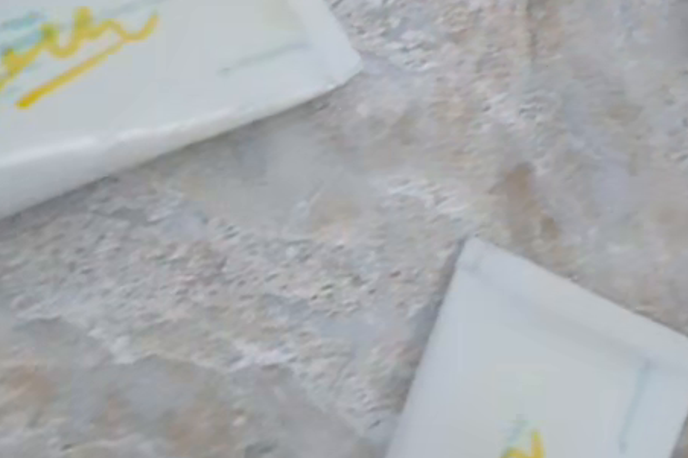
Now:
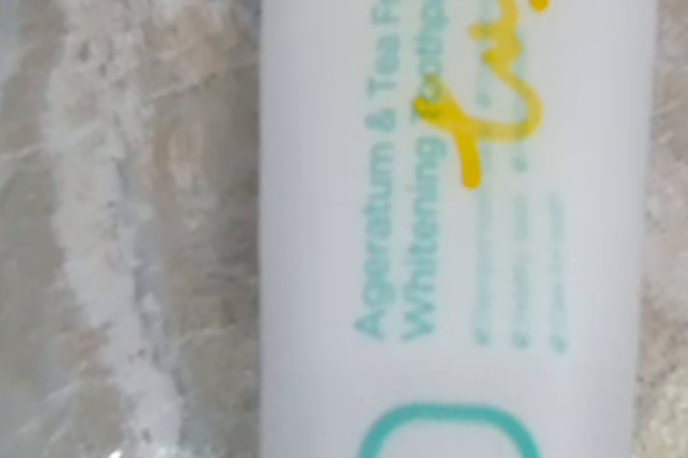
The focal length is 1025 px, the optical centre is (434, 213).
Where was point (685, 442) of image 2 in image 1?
out of view
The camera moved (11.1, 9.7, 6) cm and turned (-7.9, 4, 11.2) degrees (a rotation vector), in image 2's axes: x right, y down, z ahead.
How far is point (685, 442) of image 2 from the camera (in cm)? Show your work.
Match in image 1: out of view, so can't triangulate
Depth: about 11.3 cm
